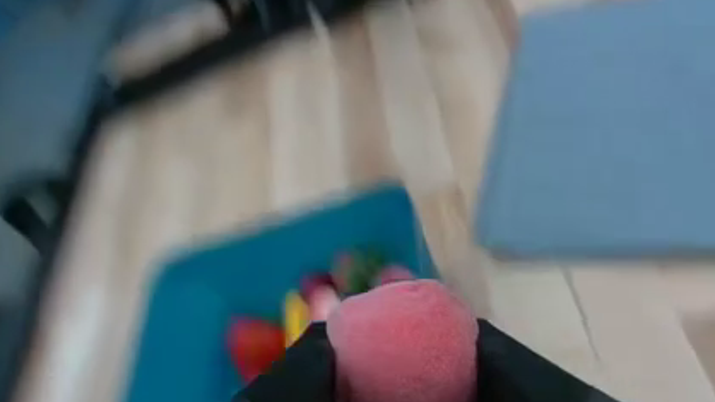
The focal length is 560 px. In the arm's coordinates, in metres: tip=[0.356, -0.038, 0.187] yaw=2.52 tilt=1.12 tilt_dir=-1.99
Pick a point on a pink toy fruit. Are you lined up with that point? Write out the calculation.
Pink toy fruit: pixel (404, 363)
Spot straight below the gripper: (397, 346)
Offset right in the image ≈ 0.005 m
Offset up in the image ≈ -0.012 m
Image right, in the arm's axes = (cos(yaw), sin(yaw)) = (cos(2.52), sin(2.52)) = (-0.813, 0.582)
Image up, in the arm's axes = (-sin(yaw), cos(yaw)) = (-0.582, -0.813)
Move = offset right × image right + offset up × image up = 0.005 × (-0.813, 0.582) + (-0.012) × (-0.582, -0.813) = (0.003, 0.013) m
New position = tip + move = (0.356, -0.038) + (0.003, 0.013) = (0.359, -0.025) m
Distance to move = √(0.003² + 0.013²) = 0.013 m
Lined up (within 0.02 m)? 0.013 < 0.02, so yes
